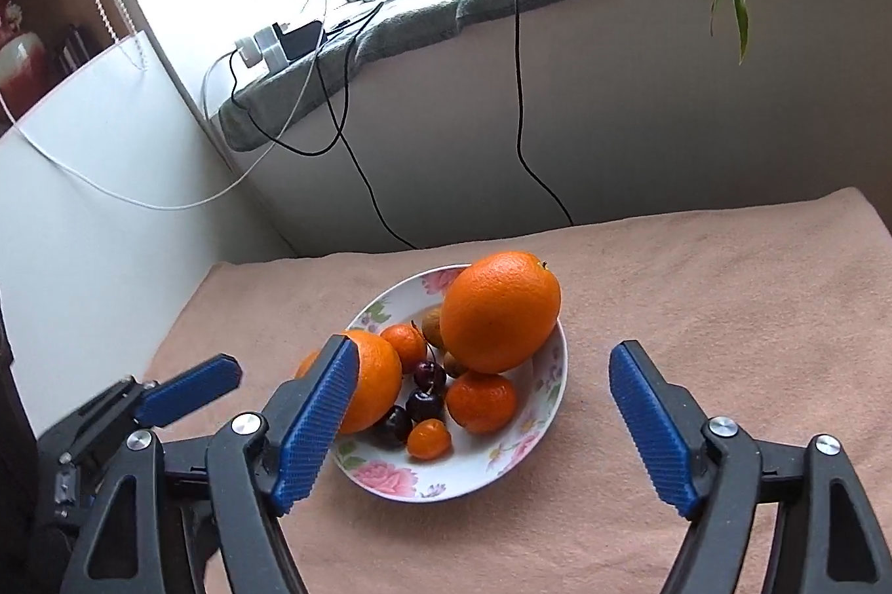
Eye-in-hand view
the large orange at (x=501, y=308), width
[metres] I'd say 0.073 m.
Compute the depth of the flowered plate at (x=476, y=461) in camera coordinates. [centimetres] 20.7 cm, roughly.
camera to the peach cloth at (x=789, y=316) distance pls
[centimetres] Close to 20.7 cm.
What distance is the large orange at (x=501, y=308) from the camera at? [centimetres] The depth is 21.1 cm.
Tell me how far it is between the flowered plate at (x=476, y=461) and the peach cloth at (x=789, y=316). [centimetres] About 22.1 cm, straight-line.
